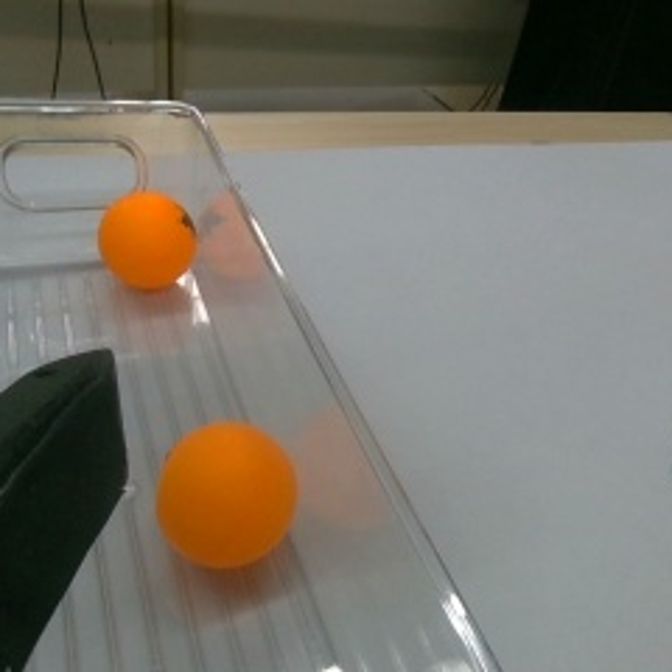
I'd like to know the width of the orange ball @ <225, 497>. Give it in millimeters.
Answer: 37 mm
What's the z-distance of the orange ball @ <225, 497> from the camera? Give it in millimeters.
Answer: 158 mm
